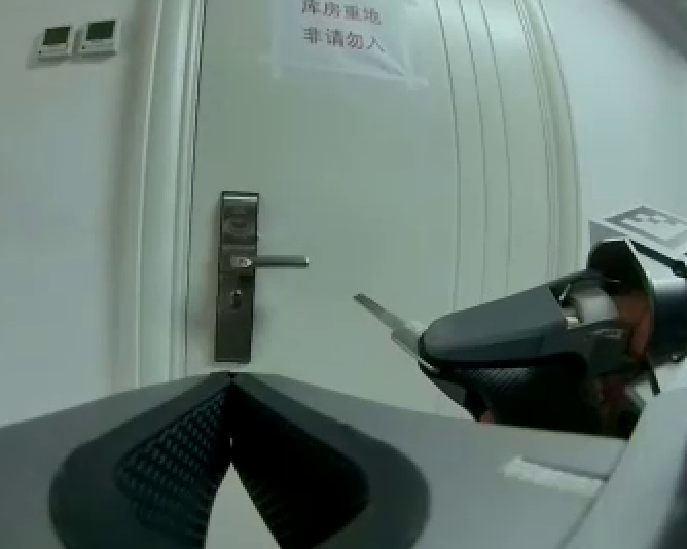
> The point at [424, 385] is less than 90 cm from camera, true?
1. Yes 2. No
1. Yes
